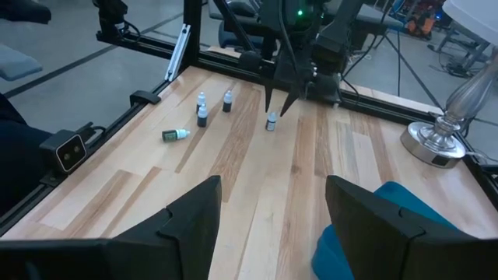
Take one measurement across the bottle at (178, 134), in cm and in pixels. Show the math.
Physical size: about 4.8 cm
Endpoints: (162, 137), (189, 133)
Size in pixels = sqrt((189 - 162)^2 + (137 - 133)^2) = 27 px
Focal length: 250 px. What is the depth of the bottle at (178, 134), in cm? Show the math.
Distance = focal length * physical size / size in pixels = 250 * 4.8 / 27 = 44.4 cm
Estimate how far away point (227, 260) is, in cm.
31.6
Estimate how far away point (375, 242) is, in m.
0.072
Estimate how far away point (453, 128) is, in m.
0.542
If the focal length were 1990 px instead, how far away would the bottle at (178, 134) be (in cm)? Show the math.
Distance = focal length * physical size / size in pixels = 1990 * 4.8 / 27 = 353.8 cm
